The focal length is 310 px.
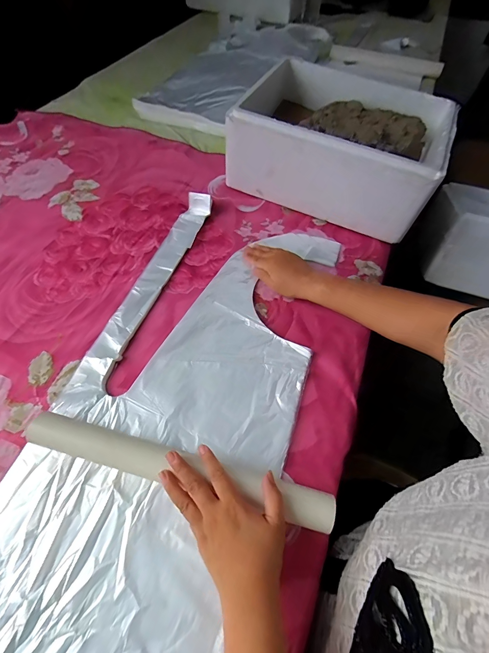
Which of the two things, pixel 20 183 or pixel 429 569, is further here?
pixel 20 183

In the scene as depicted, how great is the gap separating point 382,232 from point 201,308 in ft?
1.209

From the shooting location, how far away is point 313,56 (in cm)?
97.6

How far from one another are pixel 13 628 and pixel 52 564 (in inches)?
2.09

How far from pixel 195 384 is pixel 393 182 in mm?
443

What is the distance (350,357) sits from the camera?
1.534ft

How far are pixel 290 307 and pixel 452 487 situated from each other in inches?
12.45

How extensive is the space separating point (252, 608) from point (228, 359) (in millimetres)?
274

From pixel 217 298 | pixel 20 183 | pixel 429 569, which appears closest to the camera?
pixel 429 569

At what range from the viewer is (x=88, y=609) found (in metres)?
0.309

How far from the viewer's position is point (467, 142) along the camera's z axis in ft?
3.460

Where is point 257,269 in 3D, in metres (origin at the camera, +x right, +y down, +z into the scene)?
(0.022, -0.098, 0.527)

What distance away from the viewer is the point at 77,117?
754 millimetres

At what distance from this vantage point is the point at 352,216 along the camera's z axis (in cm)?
57.5

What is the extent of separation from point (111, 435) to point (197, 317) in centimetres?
20.6

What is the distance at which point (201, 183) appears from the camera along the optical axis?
675 millimetres

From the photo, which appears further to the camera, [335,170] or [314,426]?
[335,170]

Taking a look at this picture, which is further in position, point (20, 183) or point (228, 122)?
point (20, 183)

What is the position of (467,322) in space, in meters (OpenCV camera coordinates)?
(0.232, -0.004, 0.319)

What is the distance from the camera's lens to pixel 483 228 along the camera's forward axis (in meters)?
0.586

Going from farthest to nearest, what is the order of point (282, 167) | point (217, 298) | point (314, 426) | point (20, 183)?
point (20, 183)
point (282, 167)
point (217, 298)
point (314, 426)

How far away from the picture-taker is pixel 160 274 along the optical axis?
52.8 cm

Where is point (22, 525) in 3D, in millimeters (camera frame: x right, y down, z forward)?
(-247, 221, 340)
